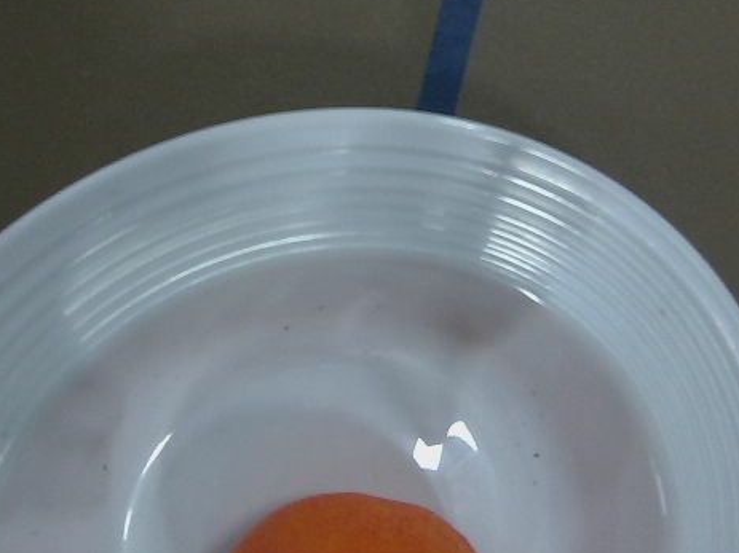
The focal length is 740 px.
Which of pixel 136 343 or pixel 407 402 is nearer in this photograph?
pixel 136 343

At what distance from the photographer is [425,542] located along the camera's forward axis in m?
0.168

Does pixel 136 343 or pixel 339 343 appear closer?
pixel 136 343

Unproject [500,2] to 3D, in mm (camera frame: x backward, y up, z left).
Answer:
(-182, 68, -32)

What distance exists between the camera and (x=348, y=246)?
0.506 ft

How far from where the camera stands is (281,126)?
0.140 m

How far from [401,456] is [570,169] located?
82mm

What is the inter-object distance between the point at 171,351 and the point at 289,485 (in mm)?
48

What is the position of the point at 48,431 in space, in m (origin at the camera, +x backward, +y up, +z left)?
(-0.149, -0.031, 0.065)

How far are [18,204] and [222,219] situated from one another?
5.6cm

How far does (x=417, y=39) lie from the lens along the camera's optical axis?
0.179m

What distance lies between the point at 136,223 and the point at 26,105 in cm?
5.0

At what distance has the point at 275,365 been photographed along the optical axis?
17.3 centimetres

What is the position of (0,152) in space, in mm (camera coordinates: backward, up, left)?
(-163, 28, 83)

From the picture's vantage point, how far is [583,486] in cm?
19.0

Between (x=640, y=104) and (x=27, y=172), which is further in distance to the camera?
(x=640, y=104)

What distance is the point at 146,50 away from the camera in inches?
6.55

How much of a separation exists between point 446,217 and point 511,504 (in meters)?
0.084

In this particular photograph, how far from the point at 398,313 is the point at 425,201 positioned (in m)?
0.031

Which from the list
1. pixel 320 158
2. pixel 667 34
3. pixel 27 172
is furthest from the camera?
pixel 667 34

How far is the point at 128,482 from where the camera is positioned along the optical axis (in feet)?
0.558

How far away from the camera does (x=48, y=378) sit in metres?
0.144

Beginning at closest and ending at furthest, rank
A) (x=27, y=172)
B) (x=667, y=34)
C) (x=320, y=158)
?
(x=320, y=158), (x=27, y=172), (x=667, y=34)
